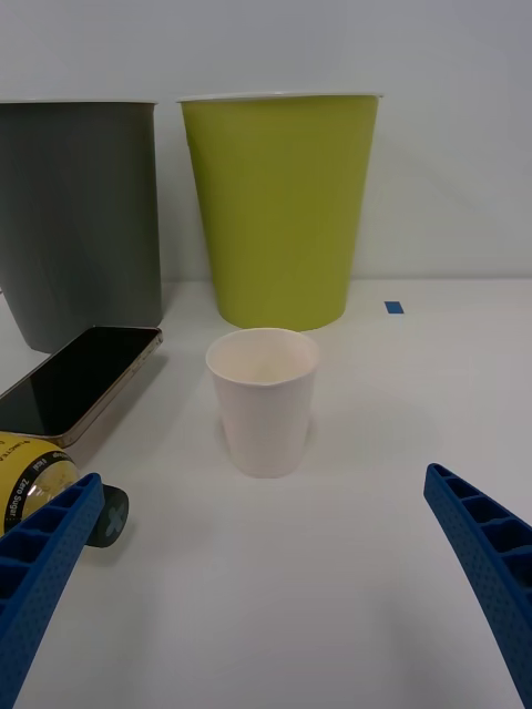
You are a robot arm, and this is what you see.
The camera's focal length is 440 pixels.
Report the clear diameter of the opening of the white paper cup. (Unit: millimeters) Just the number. 67
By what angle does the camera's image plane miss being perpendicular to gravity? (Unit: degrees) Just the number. 61
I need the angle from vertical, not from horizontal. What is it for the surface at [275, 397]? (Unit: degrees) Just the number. 8
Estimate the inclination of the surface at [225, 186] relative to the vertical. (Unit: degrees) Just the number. 7
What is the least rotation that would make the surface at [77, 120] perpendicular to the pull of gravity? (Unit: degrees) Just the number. 78
